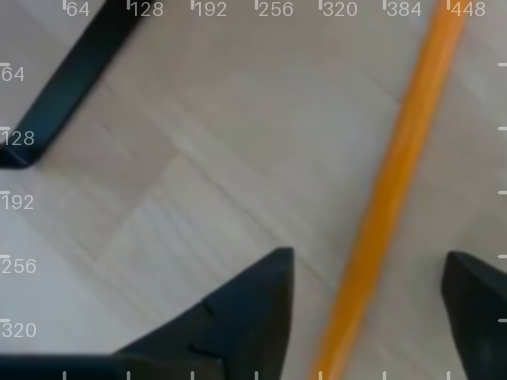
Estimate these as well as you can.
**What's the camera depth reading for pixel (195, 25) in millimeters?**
123 mm

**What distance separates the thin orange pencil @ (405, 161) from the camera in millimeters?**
102 mm

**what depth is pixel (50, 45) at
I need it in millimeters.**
138 mm

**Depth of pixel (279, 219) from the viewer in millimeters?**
115 mm

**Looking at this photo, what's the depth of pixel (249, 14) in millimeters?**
118 mm

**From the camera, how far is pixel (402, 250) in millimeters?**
104 mm

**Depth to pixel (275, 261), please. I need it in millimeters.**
97 mm

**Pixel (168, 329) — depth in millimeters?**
70 mm

